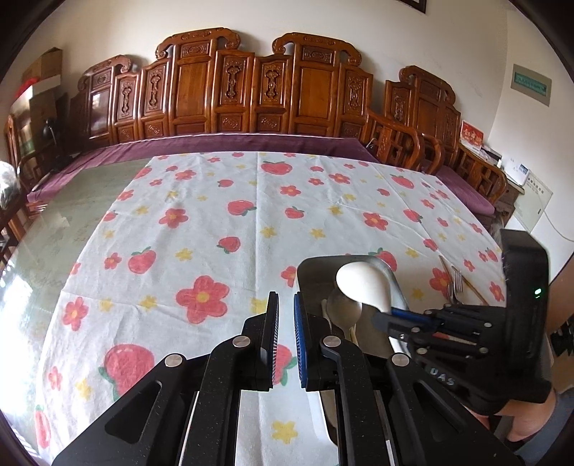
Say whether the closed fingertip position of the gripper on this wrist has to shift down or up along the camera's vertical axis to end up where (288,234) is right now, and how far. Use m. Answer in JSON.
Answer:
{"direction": "up", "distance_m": 0.050}

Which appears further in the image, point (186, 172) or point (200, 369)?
point (186, 172)

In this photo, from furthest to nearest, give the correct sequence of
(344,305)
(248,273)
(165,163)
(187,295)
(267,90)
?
(267,90) → (165,163) → (248,273) → (187,295) → (344,305)

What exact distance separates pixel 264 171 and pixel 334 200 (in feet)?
0.608

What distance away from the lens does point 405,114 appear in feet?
3.612

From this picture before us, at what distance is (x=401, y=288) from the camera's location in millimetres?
301

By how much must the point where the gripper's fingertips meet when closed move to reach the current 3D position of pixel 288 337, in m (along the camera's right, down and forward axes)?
(0.003, 0.072, 0.105)

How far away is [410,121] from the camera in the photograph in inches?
44.19

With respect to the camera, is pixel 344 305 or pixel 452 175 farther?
pixel 452 175

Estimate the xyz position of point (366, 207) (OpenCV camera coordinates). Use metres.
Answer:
(0.170, -0.077, 0.447)

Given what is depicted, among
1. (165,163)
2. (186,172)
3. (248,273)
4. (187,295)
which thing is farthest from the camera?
(165,163)

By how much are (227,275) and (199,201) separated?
19.3cm

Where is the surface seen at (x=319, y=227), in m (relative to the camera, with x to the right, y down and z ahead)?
(0.058, -0.029, 0.383)

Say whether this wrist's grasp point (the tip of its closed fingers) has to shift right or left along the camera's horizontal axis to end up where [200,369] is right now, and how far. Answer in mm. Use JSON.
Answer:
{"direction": "left", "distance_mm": 32}

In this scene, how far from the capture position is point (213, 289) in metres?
0.270

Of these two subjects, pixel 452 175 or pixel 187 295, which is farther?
pixel 452 175

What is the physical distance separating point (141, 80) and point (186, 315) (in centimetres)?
145.0

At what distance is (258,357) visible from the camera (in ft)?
0.248

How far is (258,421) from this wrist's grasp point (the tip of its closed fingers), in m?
0.145

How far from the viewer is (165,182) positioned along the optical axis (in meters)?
0.447

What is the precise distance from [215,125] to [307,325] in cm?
128.2

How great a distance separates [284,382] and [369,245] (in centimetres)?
26.2

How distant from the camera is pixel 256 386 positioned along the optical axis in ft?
0.219

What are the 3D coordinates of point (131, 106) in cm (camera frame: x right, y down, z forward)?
(-96.4, -85.1, 90.9)

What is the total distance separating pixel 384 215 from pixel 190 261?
0.383m

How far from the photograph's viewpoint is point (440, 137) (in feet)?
3.838

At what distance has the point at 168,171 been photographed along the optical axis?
0.493m
